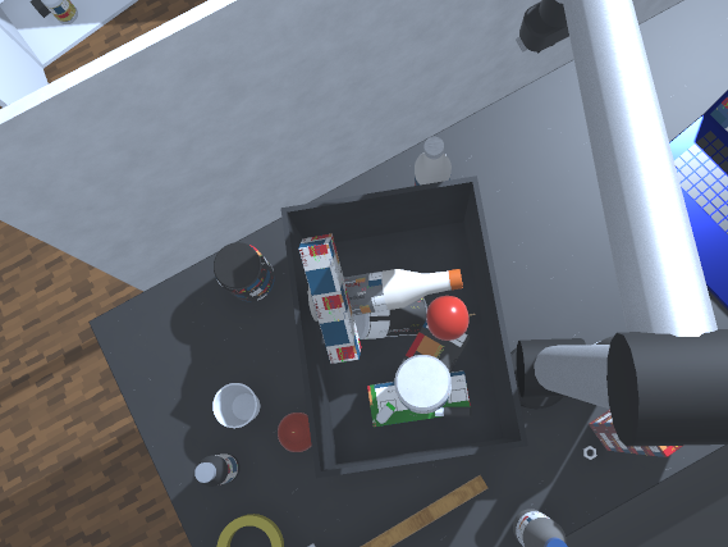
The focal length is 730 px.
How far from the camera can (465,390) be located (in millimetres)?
1158

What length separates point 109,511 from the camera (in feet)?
6.50

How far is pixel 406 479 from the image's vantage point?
123.0 cm

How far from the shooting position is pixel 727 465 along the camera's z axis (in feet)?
5.29

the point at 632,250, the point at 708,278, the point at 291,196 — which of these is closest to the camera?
the point at 632,250

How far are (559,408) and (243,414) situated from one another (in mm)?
540

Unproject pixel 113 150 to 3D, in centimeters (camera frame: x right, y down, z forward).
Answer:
(-40.7, -20.0, 119.9)

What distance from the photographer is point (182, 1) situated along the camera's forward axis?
228.7 centimetres

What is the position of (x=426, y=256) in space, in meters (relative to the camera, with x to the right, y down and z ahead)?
(0.112, -0.030, 1.303)

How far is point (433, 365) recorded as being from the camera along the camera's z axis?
43.33 inches

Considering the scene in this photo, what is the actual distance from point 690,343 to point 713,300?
816 millimetres

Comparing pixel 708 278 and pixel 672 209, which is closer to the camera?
pixel 672 209

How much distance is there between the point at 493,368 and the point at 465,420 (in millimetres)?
104

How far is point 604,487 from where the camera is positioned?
1204 millimetres

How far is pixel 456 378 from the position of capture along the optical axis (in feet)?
3.81

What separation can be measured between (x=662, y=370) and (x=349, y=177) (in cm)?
139.6
